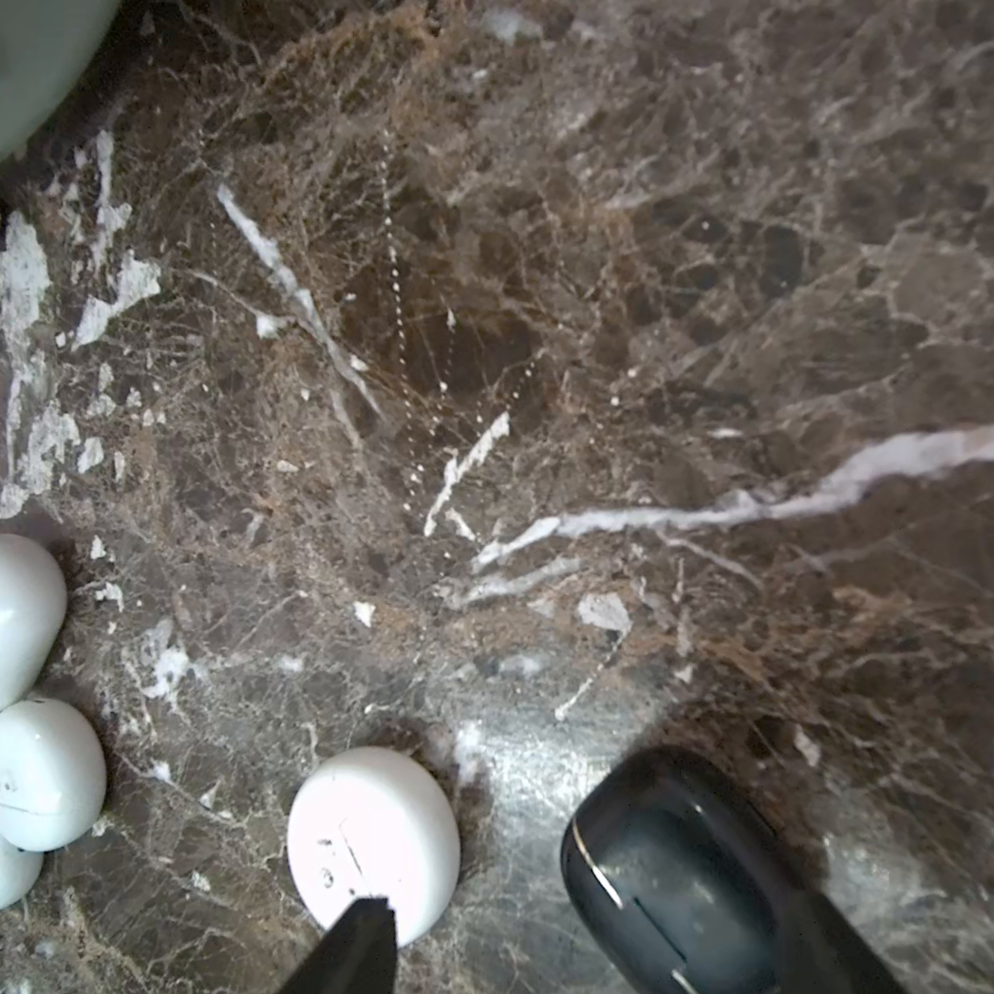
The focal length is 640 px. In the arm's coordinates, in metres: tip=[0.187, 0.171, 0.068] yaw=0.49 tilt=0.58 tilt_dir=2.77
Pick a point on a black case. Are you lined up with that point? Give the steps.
Black case: at (682, 890)
Going straight down, the gripper lands at: (659, 825)
Offset right in the picture ≈ 0.005 m
Offset up in the picture ≈ -0.012 m
Picture right, in the arm's axes = (cos(yaw), sin(yaw)) = (cos(0.49), sin(0.49)) = (0.882, 0.471)
Picture up, in the arm's axes = (-sin(yaw), cos(yaw)) = (-0.471, 0.882)
Move = offset right · picture right + offset up · picture up = 0.005 · (0.882, 0.471) + (-0.012) · (-0.471, 0.882) = (0.010, -0.008) m
Target = tip + move = (0.187, 0.171) + (0.010, -0.008) = (0.197, 0.163) m
Distance to move = √(0.010² + (-0.008)²) = 0.013 m
Lined up (within 0.02 m)? 0.013 < 0.02, so yes
